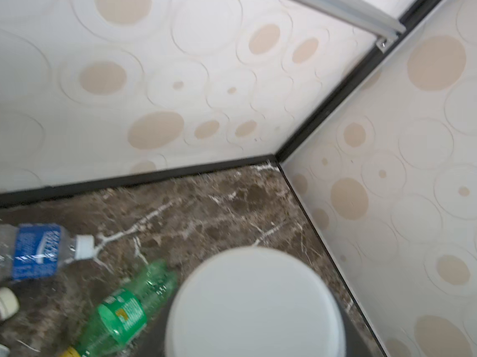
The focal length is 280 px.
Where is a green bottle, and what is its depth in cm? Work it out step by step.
Location: (119, 318)
Edge pixels: (100, 304), (133, 338)
Size in the image = √((133 − 100)² + (338 − 304)²) = 47 px
True size ≈ 5.9 cm
Depth = focal length × true size ÷ size in the image = 280 × 5.9 ÷ 47 = 35.1 cm
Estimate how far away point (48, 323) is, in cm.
36.4
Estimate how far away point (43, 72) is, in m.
0.332
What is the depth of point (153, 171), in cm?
59.6
